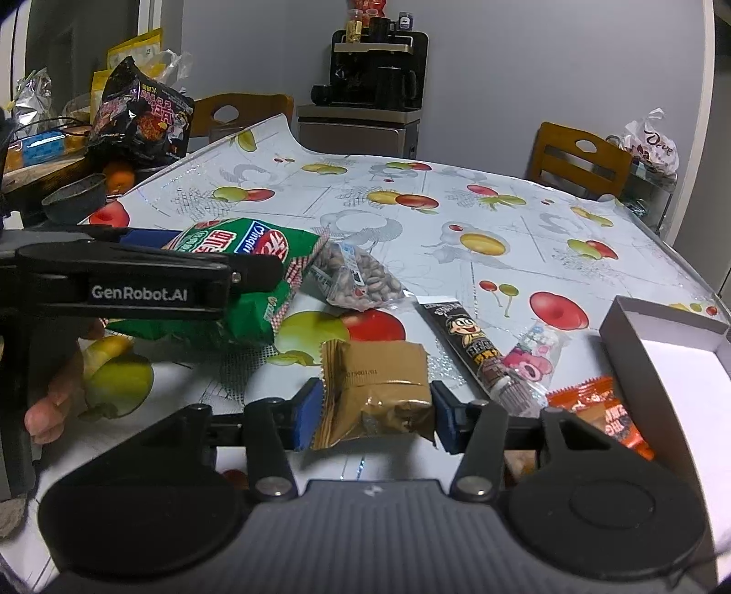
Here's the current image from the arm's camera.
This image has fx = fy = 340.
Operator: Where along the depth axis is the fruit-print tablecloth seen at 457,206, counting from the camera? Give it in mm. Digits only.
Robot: 467
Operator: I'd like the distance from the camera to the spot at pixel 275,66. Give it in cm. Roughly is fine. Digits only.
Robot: 131
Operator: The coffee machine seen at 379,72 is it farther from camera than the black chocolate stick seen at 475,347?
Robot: yes
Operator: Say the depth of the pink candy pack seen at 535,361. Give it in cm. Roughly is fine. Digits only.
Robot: 20
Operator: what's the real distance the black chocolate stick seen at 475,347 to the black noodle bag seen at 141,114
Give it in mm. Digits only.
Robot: 617
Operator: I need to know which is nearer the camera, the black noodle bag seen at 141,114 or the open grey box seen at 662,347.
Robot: open grey box
